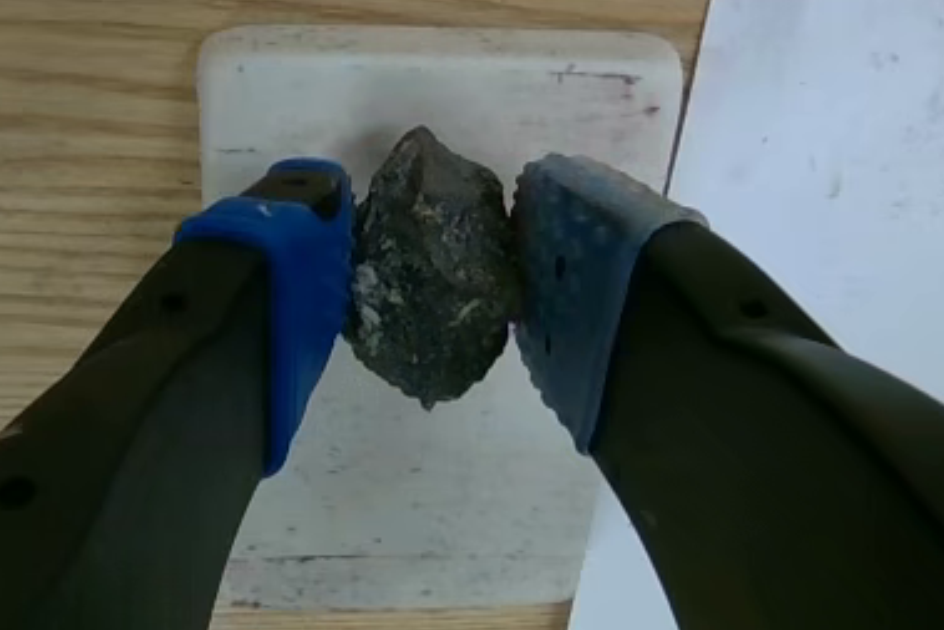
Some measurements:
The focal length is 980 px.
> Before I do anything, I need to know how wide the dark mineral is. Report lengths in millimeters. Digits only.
25
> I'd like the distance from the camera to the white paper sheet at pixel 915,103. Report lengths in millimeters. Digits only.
138
